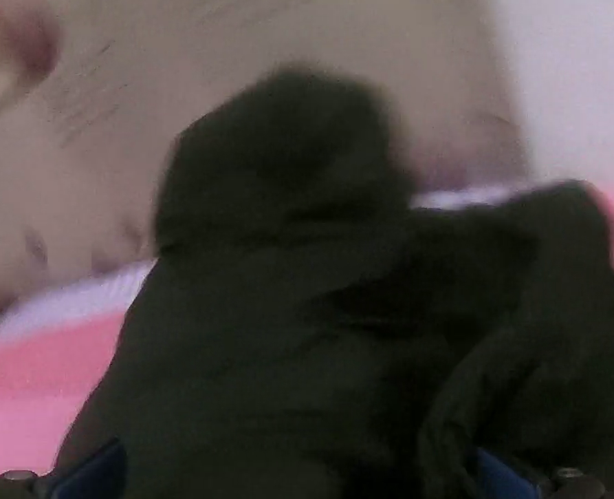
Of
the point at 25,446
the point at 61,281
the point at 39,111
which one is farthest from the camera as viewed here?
the point at 61,281

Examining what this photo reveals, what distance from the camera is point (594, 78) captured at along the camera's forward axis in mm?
368

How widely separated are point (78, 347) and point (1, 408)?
0.111 m

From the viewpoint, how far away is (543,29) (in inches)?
14.32

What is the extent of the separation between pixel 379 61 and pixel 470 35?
8.1cm

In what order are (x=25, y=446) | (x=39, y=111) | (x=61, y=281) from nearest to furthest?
(x=25, y=446) → (x=39, y=111) → (x=61, y=281)

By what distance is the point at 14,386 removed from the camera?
1.584 ft

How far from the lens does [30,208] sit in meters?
0.628

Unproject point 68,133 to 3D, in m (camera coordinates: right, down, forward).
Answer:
(-0.269, -0.140, 0.534)

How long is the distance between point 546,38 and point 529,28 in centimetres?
1.6

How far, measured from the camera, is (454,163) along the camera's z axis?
0.450m

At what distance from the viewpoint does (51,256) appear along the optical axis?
673 mm

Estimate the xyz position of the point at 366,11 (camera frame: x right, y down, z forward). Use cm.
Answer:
(4.9, -20.2, 39.9)

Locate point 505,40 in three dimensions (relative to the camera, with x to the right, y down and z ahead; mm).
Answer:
(162, -178, 381)

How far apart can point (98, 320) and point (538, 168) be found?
1.540ft

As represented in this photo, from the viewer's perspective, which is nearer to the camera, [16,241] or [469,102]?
[469,102]

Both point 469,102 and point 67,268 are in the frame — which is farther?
point 67,268

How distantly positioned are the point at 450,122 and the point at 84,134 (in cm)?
38.1

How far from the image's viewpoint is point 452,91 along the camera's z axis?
418mm

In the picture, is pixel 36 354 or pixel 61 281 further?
pixel 61 281

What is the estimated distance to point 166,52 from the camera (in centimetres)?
44.2

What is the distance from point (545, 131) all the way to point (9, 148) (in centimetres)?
60.7

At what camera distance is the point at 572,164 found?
415mm
